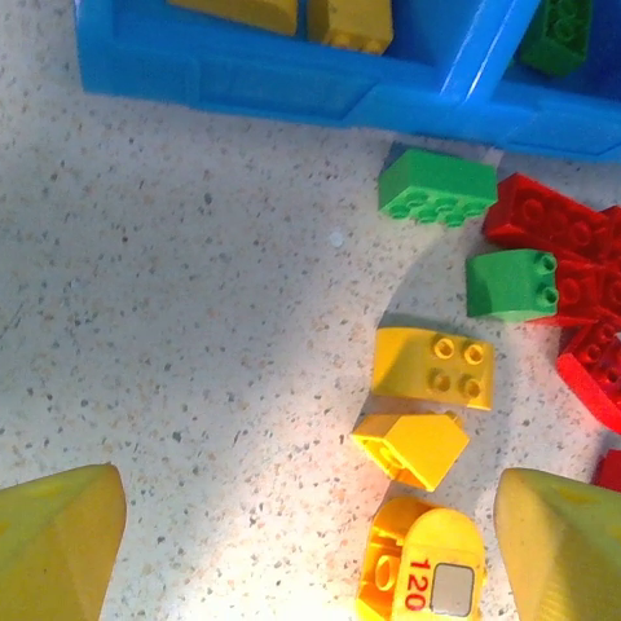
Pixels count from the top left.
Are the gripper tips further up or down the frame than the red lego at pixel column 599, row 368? The gripper tips are further down in the frame.
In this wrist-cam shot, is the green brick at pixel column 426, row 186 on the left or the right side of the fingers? Right.
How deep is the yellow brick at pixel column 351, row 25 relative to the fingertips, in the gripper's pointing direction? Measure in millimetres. 195 mm ahead.
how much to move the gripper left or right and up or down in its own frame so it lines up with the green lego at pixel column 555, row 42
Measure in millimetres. The alignment correction needed for the green lego at pixel column 555, row 42 in gripper coordinates is 140 mm to the right and 80 mm up.
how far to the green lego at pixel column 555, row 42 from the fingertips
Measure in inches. Looks like 12.0 in.
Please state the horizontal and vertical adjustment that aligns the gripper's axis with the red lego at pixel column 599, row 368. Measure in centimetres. The sideways and vertical offset from the gripper's axis to the red lego at pixel column 599, row 368 is 15.0 cm to the right and 7.1 cm down.
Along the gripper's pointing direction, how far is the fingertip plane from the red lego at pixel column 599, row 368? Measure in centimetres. Approximately 15.2 cm.
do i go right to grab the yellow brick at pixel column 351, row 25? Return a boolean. true
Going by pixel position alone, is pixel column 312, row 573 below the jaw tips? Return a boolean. True.
